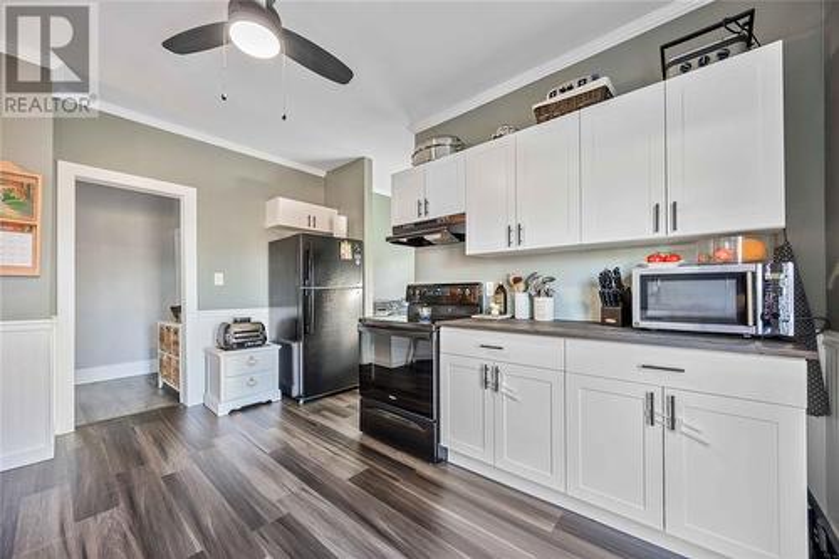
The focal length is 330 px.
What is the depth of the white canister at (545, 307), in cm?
220.7
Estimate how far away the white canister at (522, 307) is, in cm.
232.2
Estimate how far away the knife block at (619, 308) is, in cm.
185.5
